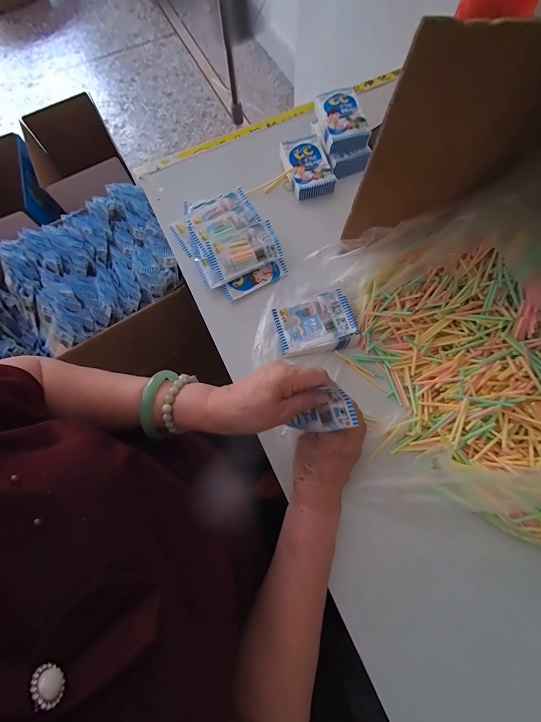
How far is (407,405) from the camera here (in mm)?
393

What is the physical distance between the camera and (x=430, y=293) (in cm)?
40.4

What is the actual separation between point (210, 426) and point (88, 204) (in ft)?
1.984

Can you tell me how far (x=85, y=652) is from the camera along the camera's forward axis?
17.1 cm

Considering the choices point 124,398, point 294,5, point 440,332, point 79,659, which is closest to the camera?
point 79,659

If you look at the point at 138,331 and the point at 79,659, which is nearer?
the point at 79,659

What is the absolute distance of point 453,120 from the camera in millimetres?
281

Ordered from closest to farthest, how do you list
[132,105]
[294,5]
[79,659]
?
[79,659] < [294,5] < [132,105]

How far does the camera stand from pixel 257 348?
1.385 feet

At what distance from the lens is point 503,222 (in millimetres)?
361

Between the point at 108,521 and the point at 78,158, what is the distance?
50.85 inches

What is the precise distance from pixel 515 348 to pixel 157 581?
435 mm

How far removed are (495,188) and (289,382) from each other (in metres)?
0.341

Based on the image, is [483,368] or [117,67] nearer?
[483,368]

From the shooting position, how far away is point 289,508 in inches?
13.28

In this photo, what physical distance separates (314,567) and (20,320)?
2.484 feet

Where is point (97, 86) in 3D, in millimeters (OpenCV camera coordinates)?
(-971, -1534, 1652)

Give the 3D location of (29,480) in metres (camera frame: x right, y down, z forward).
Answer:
(-0.161, 0.080, 0.197)

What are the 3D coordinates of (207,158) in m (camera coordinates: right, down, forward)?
(-0.120, -0.387, 0.565)

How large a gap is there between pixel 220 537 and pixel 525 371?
38.8 centimetres

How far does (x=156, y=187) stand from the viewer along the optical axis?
53.7cm

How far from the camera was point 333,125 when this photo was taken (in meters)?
0.495
